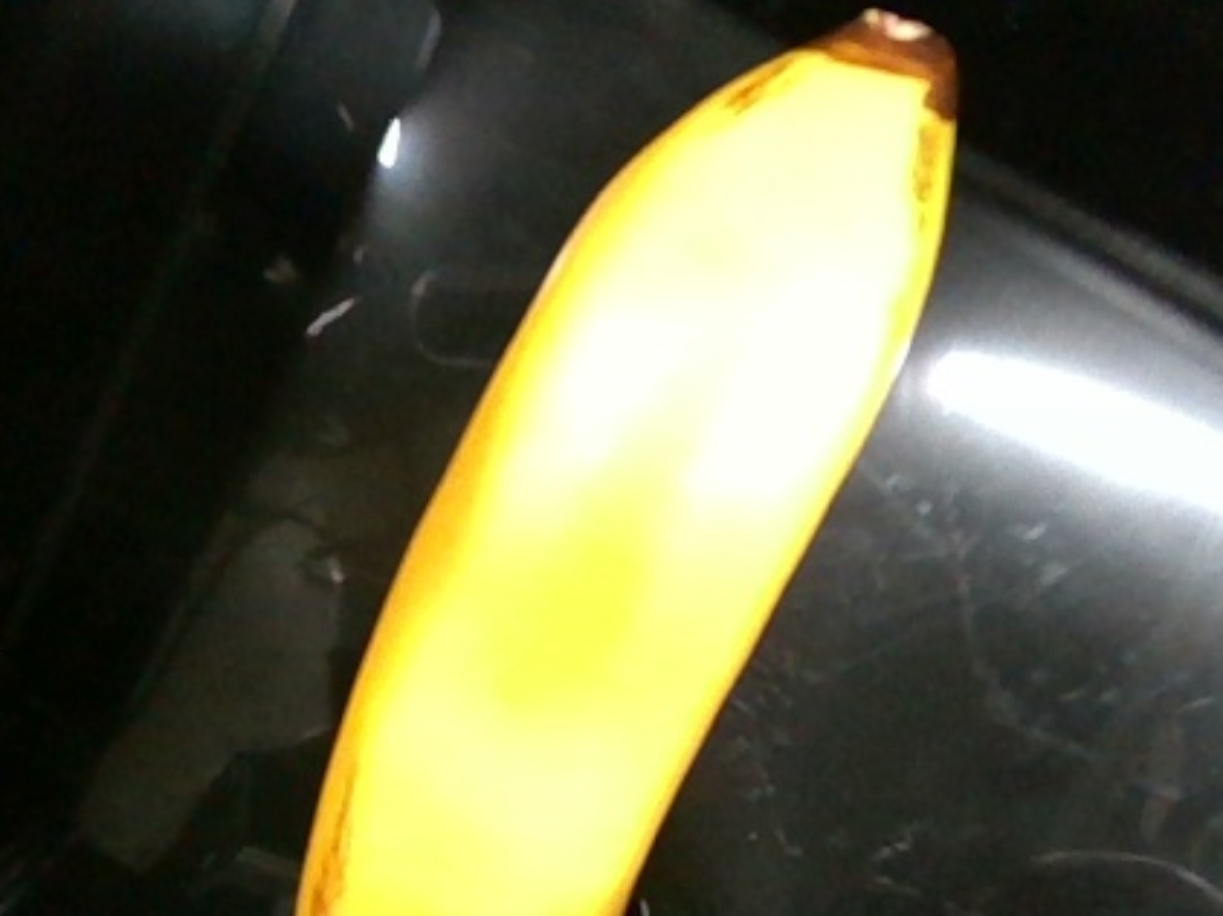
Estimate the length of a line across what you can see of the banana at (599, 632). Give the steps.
Physical span ≈ 3.4 cm
Edge pixels: (407, 557), (731, 684)
Apparent span = sqrt((731 - 407)^2 + (684 - 557)^2) = 348 px
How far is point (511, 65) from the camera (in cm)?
15.2
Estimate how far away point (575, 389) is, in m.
0.10
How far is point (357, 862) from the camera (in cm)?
11.3
